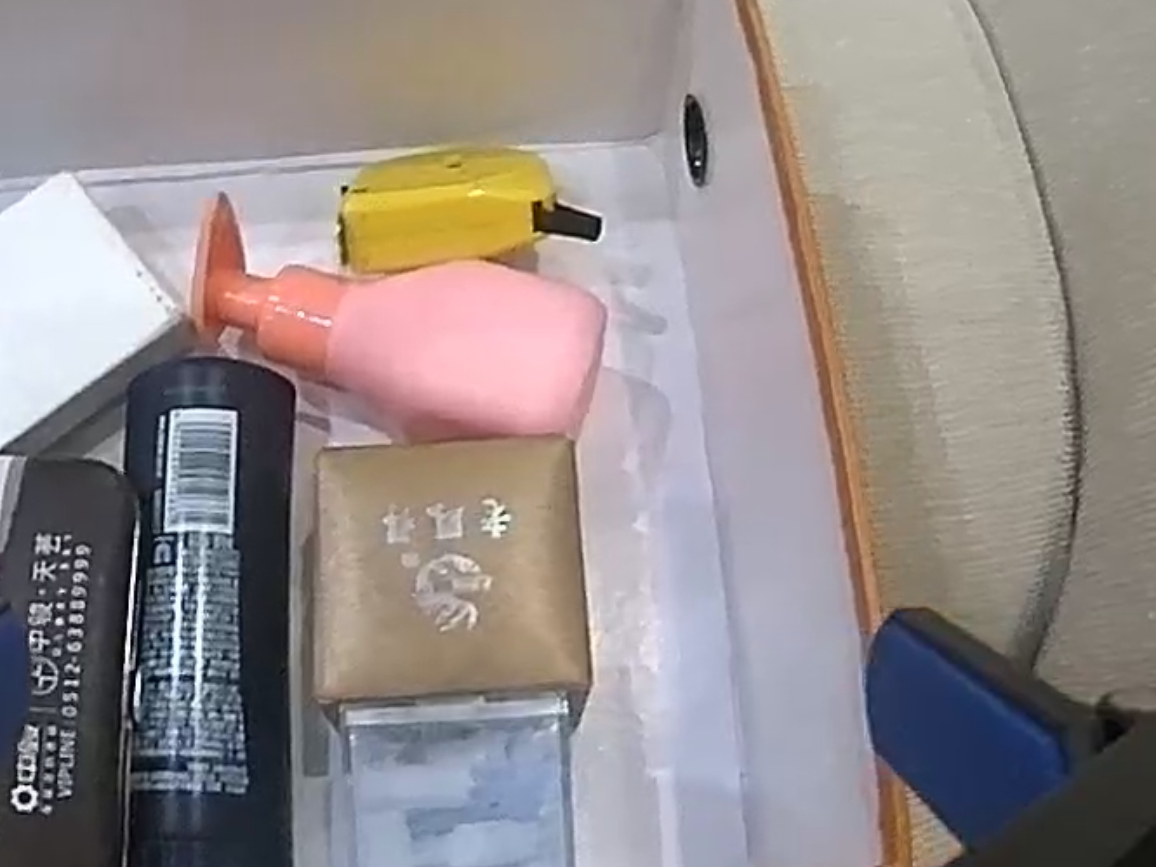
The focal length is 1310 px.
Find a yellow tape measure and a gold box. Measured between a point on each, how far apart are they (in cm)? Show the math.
Yellow tape measure: pixel (449, 204), depth: about 31.1 cm
Gold box: pixel (449, 560), depth: about 26.7 cm
Offset across the image: about 7.7 cm
Depth offset = 31.1 - 26.7 = 4.4 cm
Straight-line distance = sqrt(offset across the image^2 + depth offset^2) = sqrt(7.7^2 + 4.4^2) = 8.9 cm
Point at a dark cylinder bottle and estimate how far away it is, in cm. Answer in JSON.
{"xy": [209, 629], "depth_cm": 27.6}
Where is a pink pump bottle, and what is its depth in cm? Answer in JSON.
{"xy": [423, 343], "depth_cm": 29.8}
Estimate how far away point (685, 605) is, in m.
0.30
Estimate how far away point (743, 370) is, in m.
0.28
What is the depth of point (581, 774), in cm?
28.0
